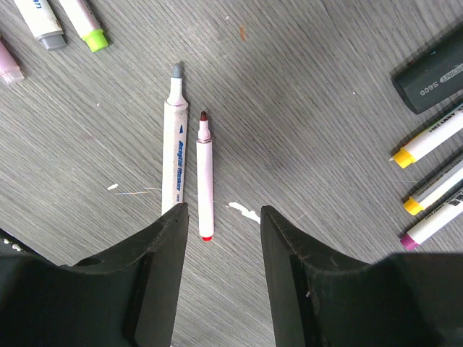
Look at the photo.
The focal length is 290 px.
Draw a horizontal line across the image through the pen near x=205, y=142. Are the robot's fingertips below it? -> Yes.
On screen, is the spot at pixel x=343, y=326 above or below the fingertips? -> The spot at pixel x=343, y=326 appears below the fingertips in the picture.
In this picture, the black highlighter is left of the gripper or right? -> From what I can see, right.
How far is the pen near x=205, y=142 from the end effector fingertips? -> About 40 mm.
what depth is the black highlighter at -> I'd say 132 mm.
